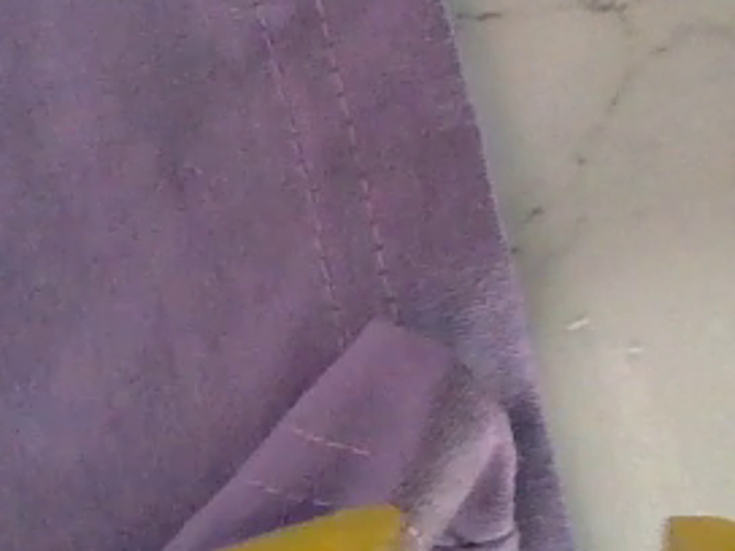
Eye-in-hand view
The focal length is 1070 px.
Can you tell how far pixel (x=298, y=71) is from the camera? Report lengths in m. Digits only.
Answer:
0.120
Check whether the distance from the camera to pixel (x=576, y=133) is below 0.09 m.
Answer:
nope
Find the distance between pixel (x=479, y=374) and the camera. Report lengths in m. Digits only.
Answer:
0.128
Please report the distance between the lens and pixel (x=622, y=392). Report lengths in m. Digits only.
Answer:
0.129
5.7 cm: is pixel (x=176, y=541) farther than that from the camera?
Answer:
yep
